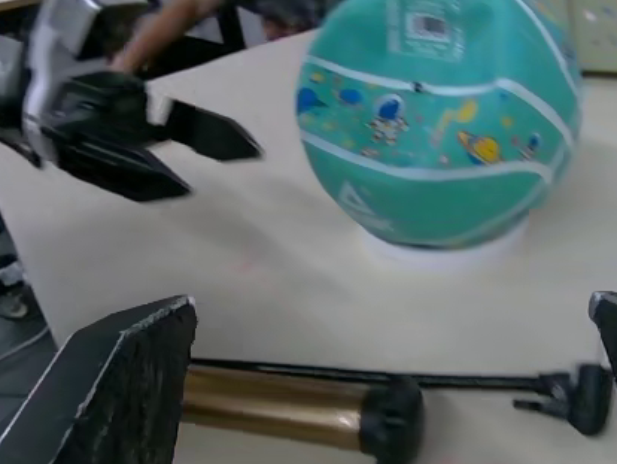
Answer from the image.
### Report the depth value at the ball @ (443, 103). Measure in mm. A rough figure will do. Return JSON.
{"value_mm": 319}

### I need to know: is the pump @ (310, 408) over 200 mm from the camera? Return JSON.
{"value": true}

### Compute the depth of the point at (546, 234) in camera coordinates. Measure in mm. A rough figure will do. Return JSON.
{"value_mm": 376}

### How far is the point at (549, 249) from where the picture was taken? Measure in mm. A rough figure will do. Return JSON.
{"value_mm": 361}

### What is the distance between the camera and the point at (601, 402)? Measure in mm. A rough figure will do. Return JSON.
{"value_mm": 244}

